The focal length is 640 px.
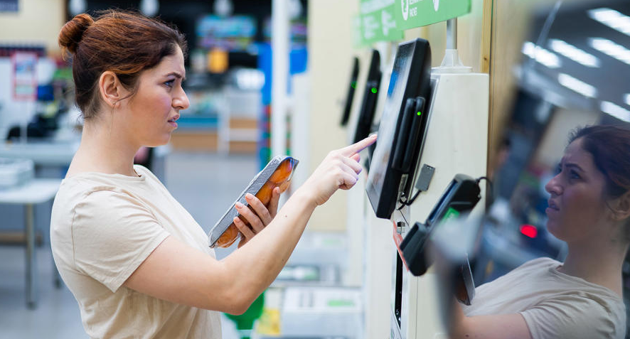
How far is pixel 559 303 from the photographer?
1.05 metres

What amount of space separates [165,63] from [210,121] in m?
14.1

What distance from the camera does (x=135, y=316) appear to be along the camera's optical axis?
1385mm

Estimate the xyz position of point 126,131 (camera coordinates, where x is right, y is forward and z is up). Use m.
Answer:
(-0.43, 1.44, 0.09)

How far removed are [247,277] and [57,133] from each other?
7047 mm

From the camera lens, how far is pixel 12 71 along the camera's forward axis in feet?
24.0

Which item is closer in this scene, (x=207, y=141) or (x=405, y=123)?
(x=405, y=123)

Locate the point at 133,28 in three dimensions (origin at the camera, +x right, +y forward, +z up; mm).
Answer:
(-407, 1431, 317)

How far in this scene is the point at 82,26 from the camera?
1.48m

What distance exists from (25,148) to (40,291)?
197 centimetres

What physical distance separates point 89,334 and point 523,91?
1092 millimetres

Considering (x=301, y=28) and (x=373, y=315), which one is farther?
(x=301, y=28)

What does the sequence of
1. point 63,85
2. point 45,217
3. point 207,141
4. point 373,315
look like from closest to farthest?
point 373,315
point 45,217
point 63,85
point 207,141

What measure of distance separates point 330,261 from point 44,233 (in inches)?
162

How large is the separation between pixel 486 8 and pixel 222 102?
13858 millimetres

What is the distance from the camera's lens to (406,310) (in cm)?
133

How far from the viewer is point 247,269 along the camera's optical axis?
4.07 ft

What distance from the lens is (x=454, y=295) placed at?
119 cm

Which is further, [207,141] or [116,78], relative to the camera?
[207,141]

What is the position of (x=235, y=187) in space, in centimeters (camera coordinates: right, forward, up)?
(-124, 990, -28)

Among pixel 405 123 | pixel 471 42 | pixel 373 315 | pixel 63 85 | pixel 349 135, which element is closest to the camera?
pixel 405 123

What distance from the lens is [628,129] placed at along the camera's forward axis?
0.90 meters

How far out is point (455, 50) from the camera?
52.9 inches
